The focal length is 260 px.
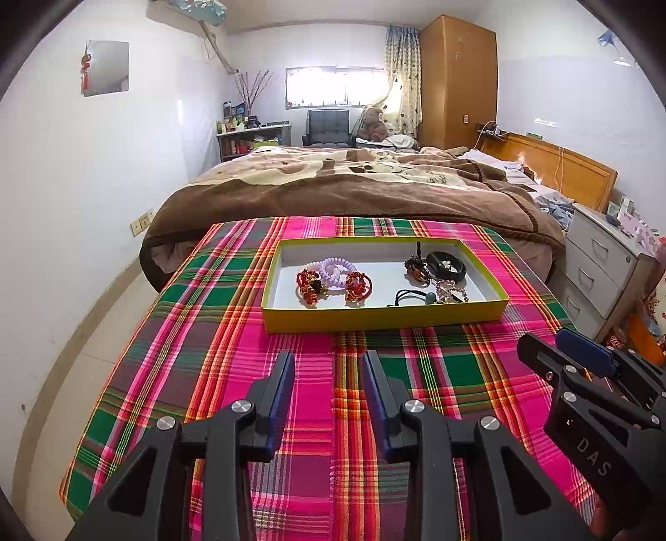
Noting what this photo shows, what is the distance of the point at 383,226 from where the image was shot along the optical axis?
0.464m

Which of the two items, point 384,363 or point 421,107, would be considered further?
point 421,107

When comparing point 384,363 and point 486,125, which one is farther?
point 486,125

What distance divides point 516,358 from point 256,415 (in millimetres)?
272

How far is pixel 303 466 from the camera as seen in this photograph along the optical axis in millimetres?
153

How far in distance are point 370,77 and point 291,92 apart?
92.7 centimetres

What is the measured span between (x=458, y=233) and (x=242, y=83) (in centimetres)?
309.0

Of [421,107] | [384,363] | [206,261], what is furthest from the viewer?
[421,107]

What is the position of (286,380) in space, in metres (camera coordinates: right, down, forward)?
(-0.018, 0.036, 0.097)

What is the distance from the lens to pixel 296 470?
15.0 centimetres

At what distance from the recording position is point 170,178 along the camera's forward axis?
155.8 centimetres

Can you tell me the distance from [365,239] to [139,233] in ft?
5.366

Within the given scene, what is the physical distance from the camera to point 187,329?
0.258 m

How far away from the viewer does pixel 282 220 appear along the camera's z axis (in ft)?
1.603

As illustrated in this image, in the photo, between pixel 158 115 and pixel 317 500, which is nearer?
pixel 317 500

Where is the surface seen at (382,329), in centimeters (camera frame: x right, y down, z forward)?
(5.4, 4.0, 26.0)

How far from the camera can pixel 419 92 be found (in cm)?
206.1

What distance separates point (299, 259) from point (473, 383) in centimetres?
27.6

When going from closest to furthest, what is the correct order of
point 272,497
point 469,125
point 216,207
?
1. point 272,497
2. point 216,207
3. point 469,125

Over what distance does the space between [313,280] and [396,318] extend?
10.7 centimetres

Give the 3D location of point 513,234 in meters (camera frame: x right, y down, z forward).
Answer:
(0.670, -0.207, 0.745)

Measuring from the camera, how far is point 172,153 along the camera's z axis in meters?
1.512

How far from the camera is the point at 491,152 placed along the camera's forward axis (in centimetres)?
166.9
